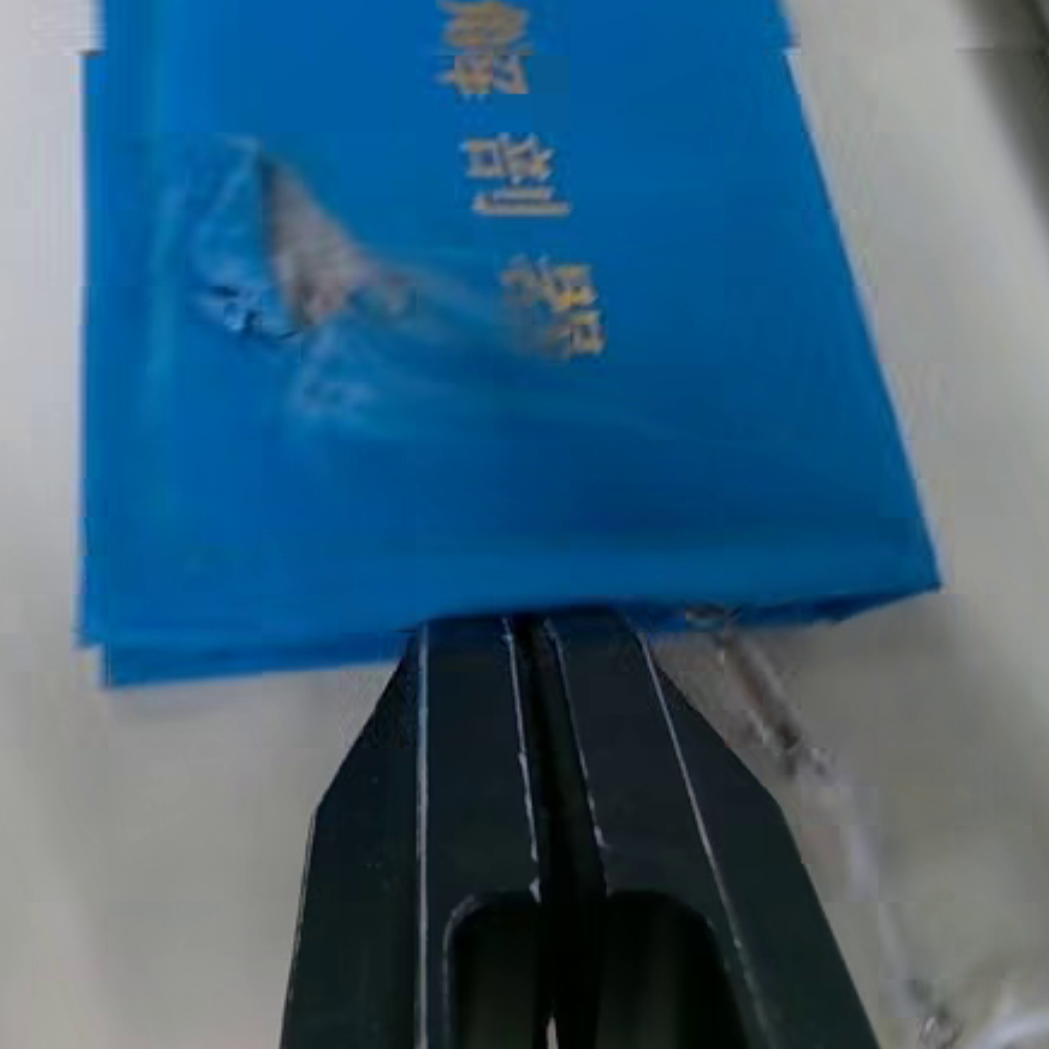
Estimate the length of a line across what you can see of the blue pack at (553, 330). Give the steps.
True size ≈ 8.5 cm
Endpoints: (87, 330), (864, 330)
Size in pixels = 864 - 87 = 777 px
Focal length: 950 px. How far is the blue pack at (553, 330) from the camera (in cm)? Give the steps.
Depth = focal length × true size / size in pixels = 950 × 8.5 / 777 = 10.4 cm
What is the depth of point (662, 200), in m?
0.109
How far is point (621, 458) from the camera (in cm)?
9.5
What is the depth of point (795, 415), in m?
0.099
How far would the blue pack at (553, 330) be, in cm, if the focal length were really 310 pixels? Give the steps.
Depth = focal length × true size / size in pixels = 310 × 8.5 / 777 = 3.4 cm
